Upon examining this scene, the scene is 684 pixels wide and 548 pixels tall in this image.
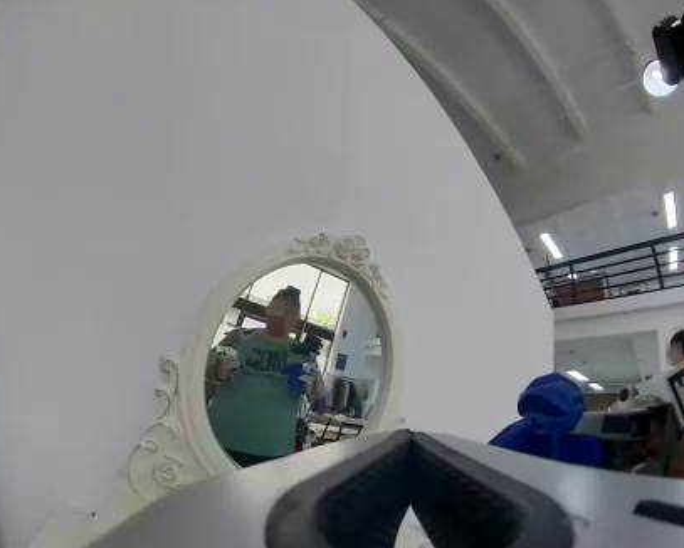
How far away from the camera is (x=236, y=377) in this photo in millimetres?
544

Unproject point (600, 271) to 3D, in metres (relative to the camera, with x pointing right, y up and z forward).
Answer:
(3.899, 0.175, 2.632)

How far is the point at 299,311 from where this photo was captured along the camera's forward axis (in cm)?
65.9

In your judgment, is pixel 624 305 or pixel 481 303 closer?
pixel 481 303

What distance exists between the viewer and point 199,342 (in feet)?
1.65

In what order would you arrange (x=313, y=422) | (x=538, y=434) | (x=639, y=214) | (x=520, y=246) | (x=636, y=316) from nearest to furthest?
(x=538, y=434), (x=313, y=422), (x=520, y=246), (x=636, y=316), (x=639, y=214)

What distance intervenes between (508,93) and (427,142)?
3.94m

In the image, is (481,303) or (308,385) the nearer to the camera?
(308,385)

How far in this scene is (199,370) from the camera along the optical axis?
0.49 meters

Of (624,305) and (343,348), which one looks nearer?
(343,348)

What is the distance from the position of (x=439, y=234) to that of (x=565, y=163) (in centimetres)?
466.7

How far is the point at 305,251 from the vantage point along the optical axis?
0.65 meters

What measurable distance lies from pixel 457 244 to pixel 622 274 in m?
3.67

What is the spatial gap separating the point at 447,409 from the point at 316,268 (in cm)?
64.2

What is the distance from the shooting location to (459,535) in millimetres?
52

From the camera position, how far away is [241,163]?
2.144 feet

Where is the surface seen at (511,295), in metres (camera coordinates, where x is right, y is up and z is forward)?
(0.935, -0.100, 1.199)

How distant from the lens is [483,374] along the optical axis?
2.926 feet

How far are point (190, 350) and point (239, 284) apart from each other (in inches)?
6.66

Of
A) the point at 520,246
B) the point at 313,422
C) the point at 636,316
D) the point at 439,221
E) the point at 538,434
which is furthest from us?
the point at 636,316

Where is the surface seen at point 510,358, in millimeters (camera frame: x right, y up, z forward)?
(828, -420, 1033)

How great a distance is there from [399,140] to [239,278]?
864 millimetres

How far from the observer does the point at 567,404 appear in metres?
0.16
